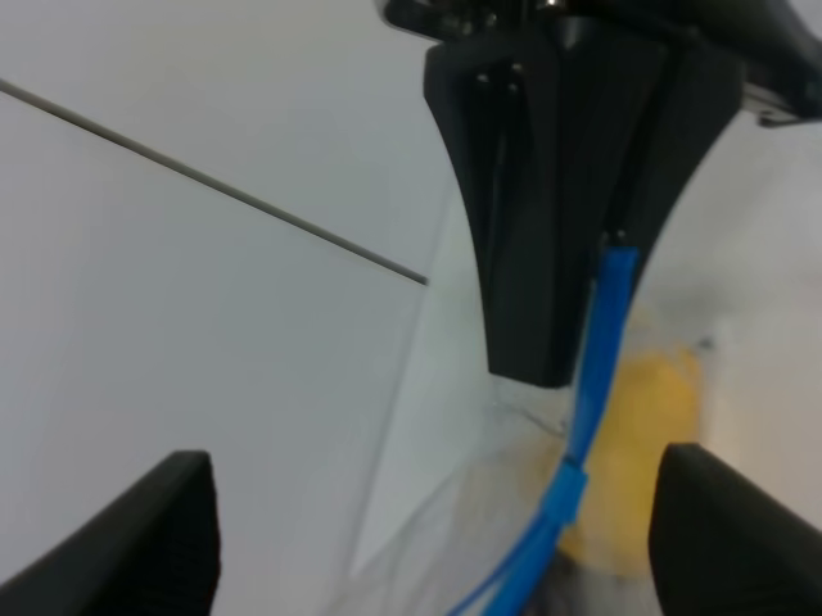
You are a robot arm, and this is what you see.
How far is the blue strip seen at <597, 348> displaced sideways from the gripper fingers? Close to 3.5 centimetres right.
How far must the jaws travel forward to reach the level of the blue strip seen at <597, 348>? Something like 4.6 centimetres.
